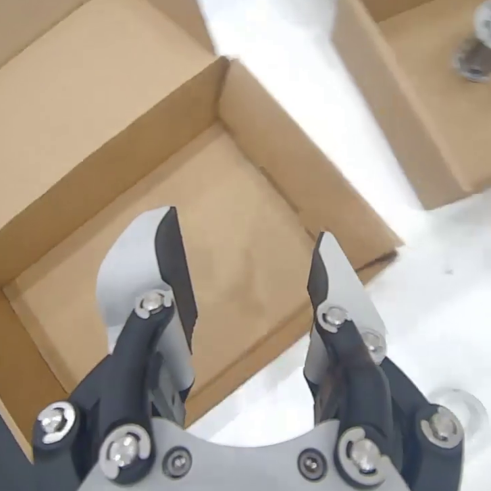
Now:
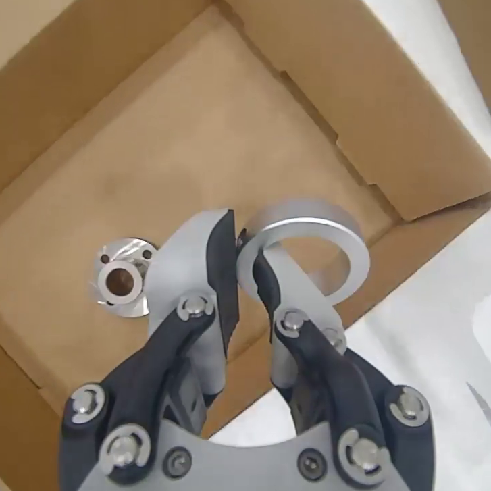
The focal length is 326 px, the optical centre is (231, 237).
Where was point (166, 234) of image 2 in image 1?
hidden
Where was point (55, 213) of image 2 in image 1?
[95, 258]
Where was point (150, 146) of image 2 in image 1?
hidden
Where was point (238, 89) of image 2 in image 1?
[231, 177]
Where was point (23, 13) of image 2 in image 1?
[94, 131]
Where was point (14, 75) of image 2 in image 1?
[84, 168]
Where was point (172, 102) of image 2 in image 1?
[185, 184]
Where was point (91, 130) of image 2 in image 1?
[127, 201]
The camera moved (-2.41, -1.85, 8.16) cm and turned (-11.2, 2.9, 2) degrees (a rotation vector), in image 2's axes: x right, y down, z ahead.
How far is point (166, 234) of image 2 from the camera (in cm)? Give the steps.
Same point in image 1: hidden, so can't triangulate
Depth by eye ≈ 23.6 cm
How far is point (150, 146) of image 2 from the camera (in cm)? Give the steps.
Same point in image 1: hidden, so can't triangulate
Depth by eye ≈ 23.0 cm
